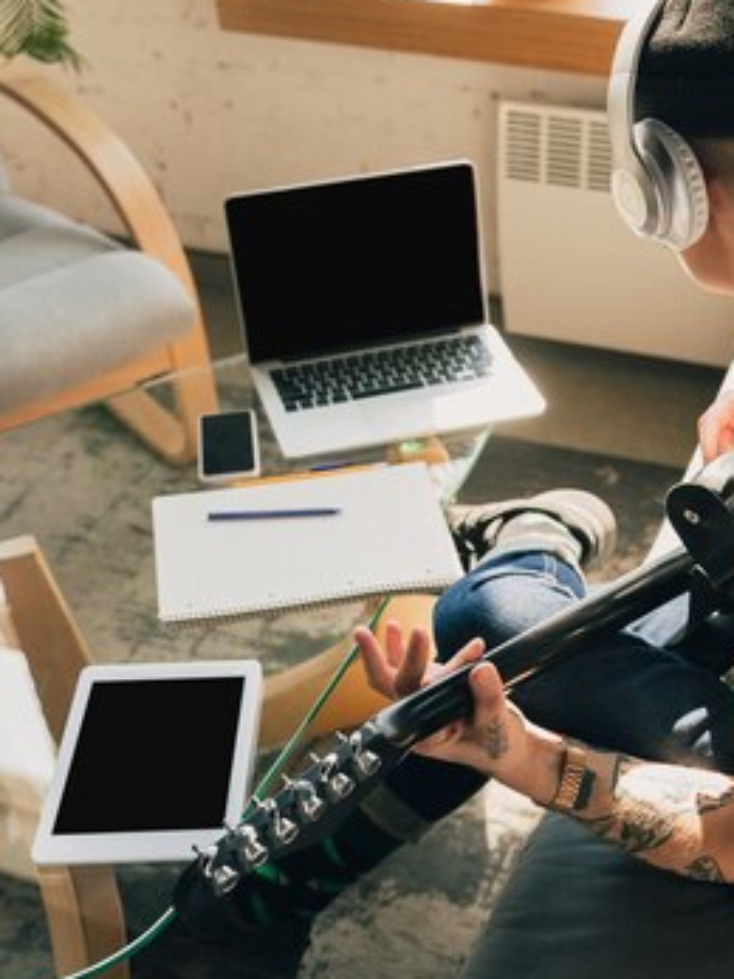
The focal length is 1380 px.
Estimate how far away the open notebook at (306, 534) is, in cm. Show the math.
Opposite edges: (153, 563), (450, 524)
Real size across the line of sight: about 36.2 cm
Size in the image = sqrt((450 - 153)^2 + (563 - 524)^2) = 300 px
Distance = focal length * real size / size in the image = 1380 * 36.2 / 300 = 166.5 cm
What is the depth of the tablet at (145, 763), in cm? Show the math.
Opposite edges: (56, 758), (256, 758)
Real size across the line of sight: about 20.0 cm
Size in the image = 256 - 56 = 200 px
Distance = focal length * real size / size in the image = 1380 * 20.0 / 200 = 138.0 cm
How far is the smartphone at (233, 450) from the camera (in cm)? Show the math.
Opposite edges: (229, 410), (228, 480)
Real size across the line of sight: about 9.3 cm
Size in the image = sqrt((229 - 228)^2 + (480 - 410)^2) = 70 px
Distance = focal length * real size / size in the image = 1380 * 9.3 / 70 = 183.3 cm
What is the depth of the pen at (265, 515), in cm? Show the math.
Opposite edges: (207, 517), (340, 512)
Real size across the line of sight: about 16.5 cm
Size in the image = sqrt((340 - 207)^2 + (517 - 512)^2) = 133 px
Distance = focal length * real size / size in the image = 1380 * 16.5 / 133 = 171.2 cm
